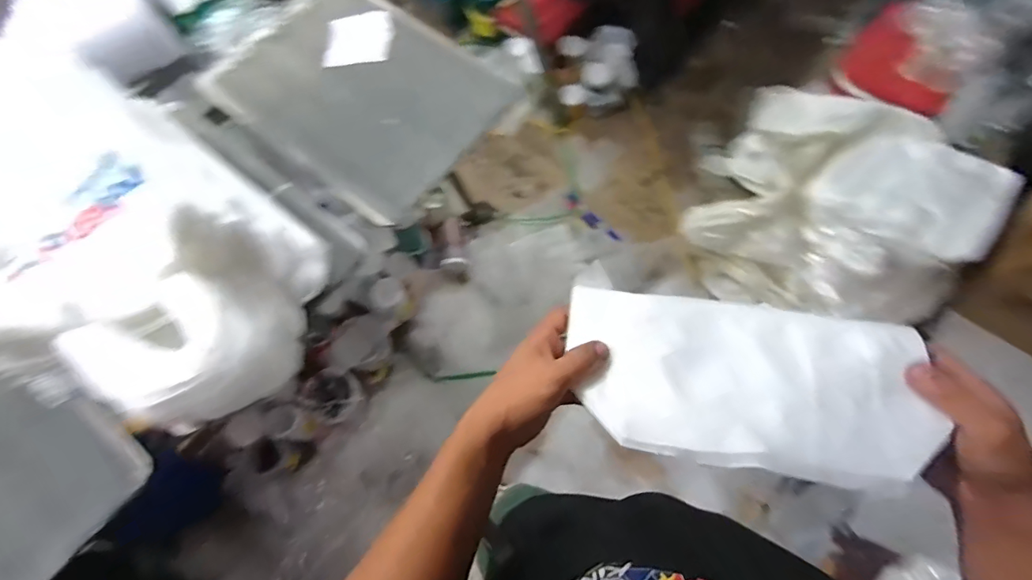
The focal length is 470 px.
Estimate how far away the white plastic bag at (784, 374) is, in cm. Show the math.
Edge pixels: (581, 386), (950, 438)
Actual span ≈ 30.2 cm
Span in pixels = √((950 − 581)² + (438 − 386)²) = 373 px
Depth = focal length × actual span ÷ span in pixels = 470 × 30.2 ÷ 373 = 38.1 cm
